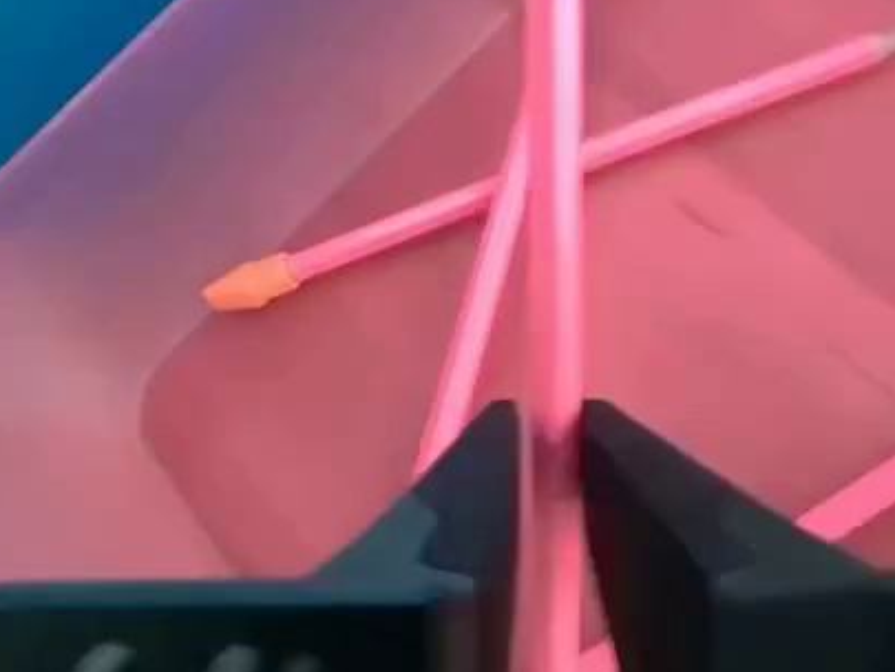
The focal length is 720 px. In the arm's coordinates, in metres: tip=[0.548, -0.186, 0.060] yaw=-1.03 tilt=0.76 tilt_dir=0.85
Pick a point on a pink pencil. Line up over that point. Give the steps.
Pink pencil: at (551, 197)
Spot straight below the gripper: (555, 428)
Gap right in the image ≈ 0.004 m
Gap up in the image ≈ 0.027 m
Image right, in the arm's axes = (cos(yaw), sin(yaw)) = (cos(-1.03), sin(-1.03)) = (0.515, -0.857)
Image up, in the arm's axes = (-sin(yaw), cos(yaw)) = (0.857, 0.515)
Move = gap right × image right + gap up × image up = 0.004 × (0.515, -0.857) + 0.027 × (0.857, 0.515) = (0.025, 0.010) m
New position = tip + move = (0.548, -0.186) + (0.025, 0.010) = (0.573, -0.176) m
Length of the move = √(0.025² + 0.010²) = 0.027 m
Lined up before the move (within 0.02 m)? 0.027 ≥ 0.02, so no
